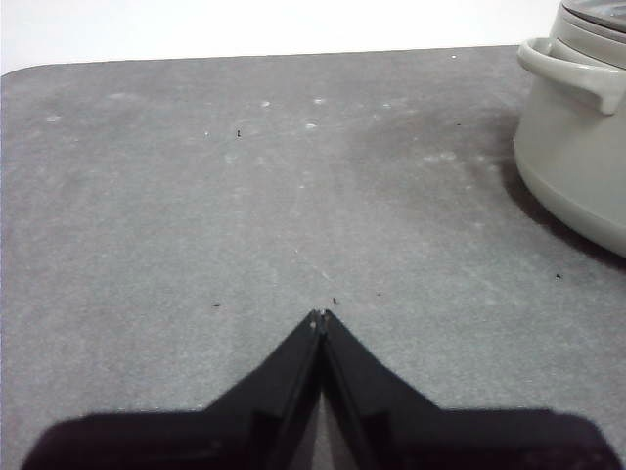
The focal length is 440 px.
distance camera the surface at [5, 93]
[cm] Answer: ~56.6 centimetres
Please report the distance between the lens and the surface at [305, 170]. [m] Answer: ~0.401 metres
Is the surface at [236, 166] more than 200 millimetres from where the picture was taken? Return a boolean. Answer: true
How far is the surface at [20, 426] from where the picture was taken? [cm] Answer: ~21.2 centimetres
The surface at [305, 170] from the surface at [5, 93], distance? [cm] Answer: ~43.9 centimetres
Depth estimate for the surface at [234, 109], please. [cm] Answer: ~51.5 centimetres
